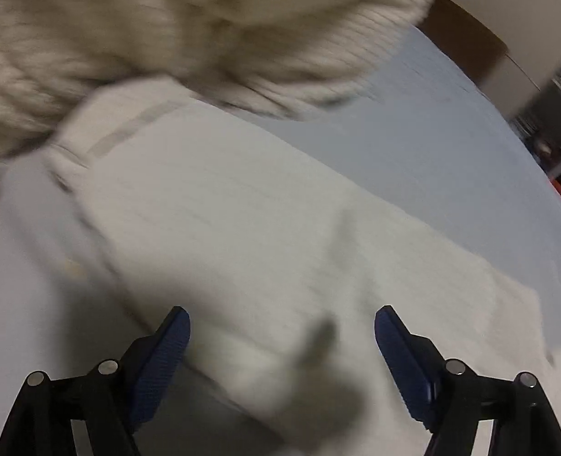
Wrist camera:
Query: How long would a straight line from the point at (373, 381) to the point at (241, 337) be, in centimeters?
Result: 8
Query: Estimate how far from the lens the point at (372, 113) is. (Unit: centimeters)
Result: 35
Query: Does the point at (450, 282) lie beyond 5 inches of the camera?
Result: yes
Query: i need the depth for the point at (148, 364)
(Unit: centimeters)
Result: 6
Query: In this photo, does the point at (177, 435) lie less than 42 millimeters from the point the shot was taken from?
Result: no
